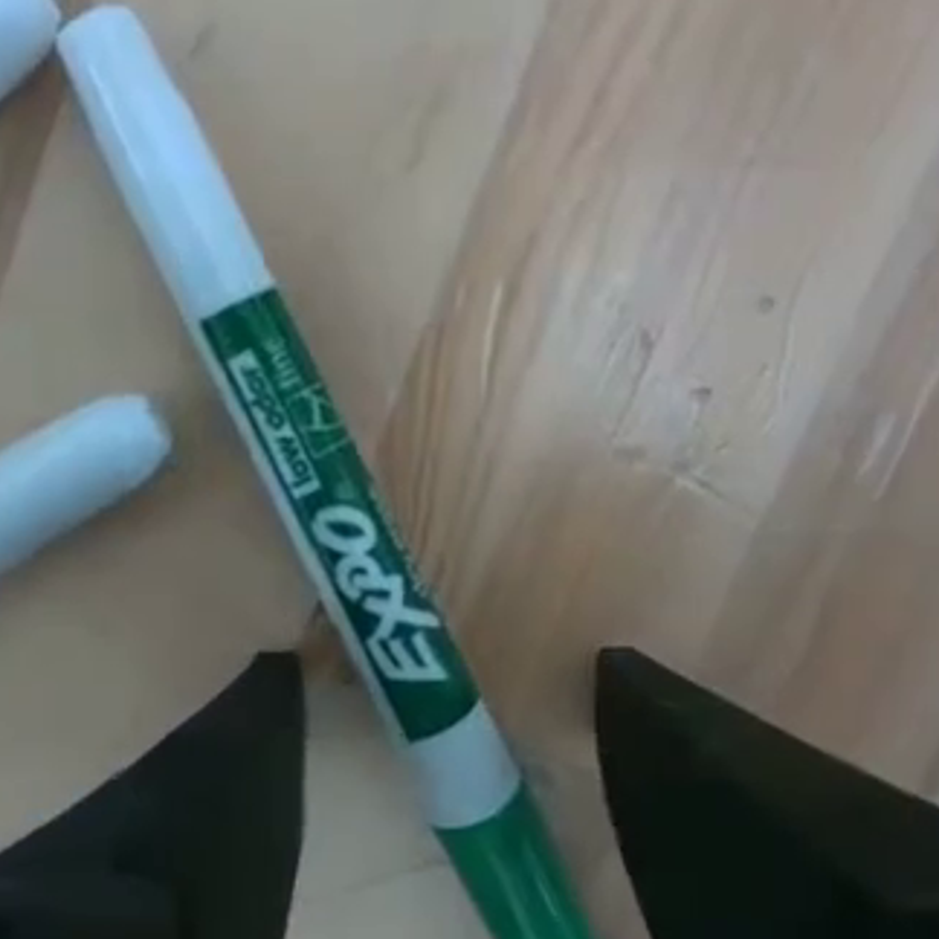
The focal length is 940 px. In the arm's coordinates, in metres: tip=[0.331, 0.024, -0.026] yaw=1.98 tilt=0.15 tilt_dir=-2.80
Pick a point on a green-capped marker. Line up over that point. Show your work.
Green-capped marker: at (155, 146)
Where the gripper would land: (450, 675)
Error right in the picture ≈ -0.028 m
Error up in the picture ≈ 0.054 m
Picture right, in the arm's axes = (cos(yaw), sin(yaw)) = (cos(1.98), sin(1.98)) = (-0.398, 0.917)
Picture up, in the arm's axes = (-sin(yaw), cos(yaw)) = (-0.917, -0.398)
Move = error right × picture right + error up × picture up = -0.028 × (-0.398, 0.917) + 0.054 × (-0.917, -0.398) = (-0.038, -0.047) m
Target = tip + move = (0.331, 0.024) + (-0.038, -0.047) = (0.293, -0.023) m
Distance to move = √((-0.038)² + (-0.047)²) = 0.060 m
Lined up before moving (within 0.02 m)? 0.060 ≥ 0.02, so no
